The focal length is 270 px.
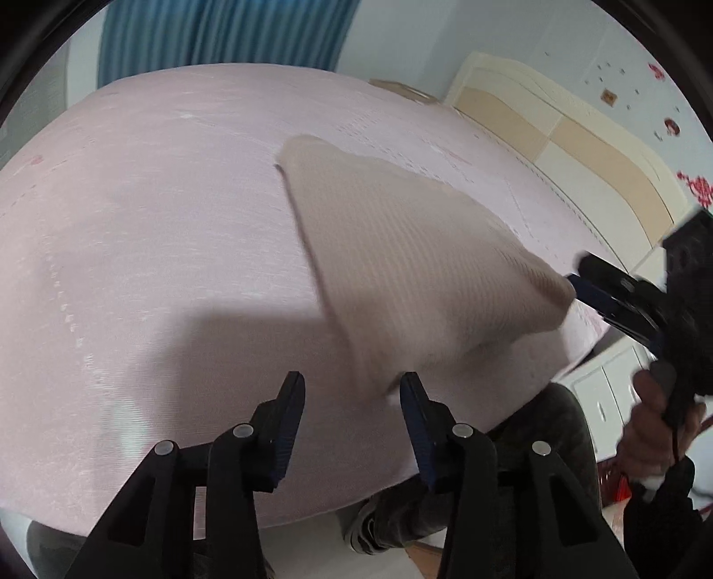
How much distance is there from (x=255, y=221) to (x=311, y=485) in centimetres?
21.1

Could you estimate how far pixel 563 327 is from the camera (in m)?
0.306

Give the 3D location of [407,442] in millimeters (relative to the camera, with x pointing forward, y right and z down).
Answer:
(153, 34, 81)

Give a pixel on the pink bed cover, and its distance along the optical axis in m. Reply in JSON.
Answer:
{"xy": [156, 222], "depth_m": 0.191}

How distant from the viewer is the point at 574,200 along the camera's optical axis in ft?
3.095

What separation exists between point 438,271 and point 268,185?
20.6cm

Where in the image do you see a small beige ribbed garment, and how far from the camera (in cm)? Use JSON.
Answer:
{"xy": [401, 249], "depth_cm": 17.9}

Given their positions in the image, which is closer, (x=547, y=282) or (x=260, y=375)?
(x=260, y=375)

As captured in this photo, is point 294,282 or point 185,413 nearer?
point 185,413

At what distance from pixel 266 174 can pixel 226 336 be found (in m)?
0.211

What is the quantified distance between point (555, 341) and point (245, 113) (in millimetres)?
649

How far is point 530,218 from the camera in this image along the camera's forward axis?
1.768ft

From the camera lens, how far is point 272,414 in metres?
0.086

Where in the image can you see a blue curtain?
(222, 31)

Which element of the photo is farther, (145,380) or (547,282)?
(547,282)

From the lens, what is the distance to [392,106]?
0.801 m

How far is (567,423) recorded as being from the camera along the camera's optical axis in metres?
0.202

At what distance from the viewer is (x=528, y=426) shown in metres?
0.226

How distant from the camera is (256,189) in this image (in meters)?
0.256

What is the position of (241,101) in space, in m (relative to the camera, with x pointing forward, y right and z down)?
(0.457, -0.253, -0.479)
